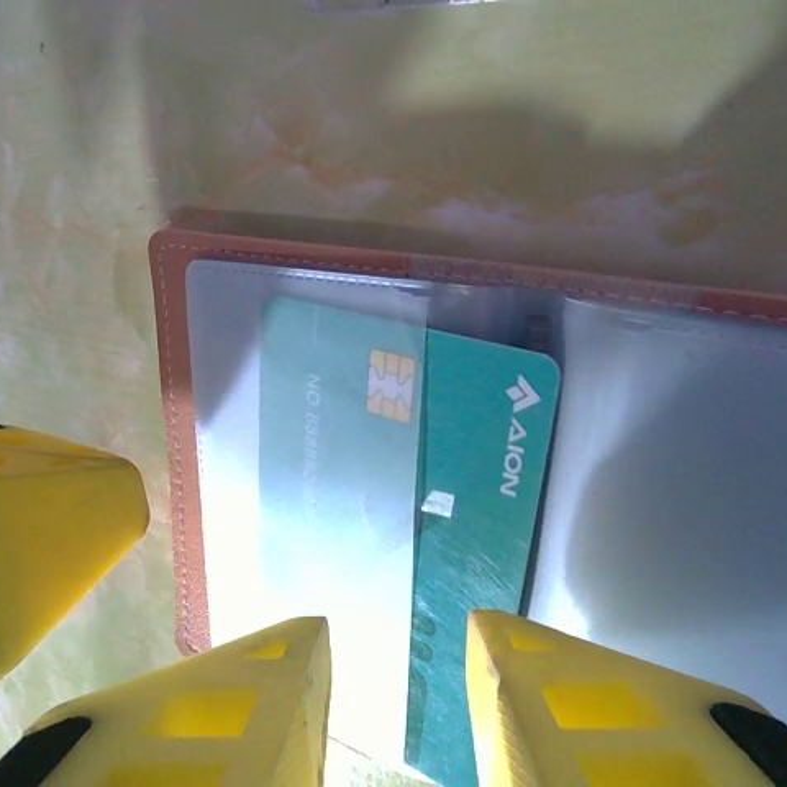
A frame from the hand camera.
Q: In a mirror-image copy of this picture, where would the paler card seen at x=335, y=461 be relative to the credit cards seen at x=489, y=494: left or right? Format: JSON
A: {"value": "right"}
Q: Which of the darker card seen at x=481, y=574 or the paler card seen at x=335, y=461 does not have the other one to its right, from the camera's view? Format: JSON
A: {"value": "the darker card"}
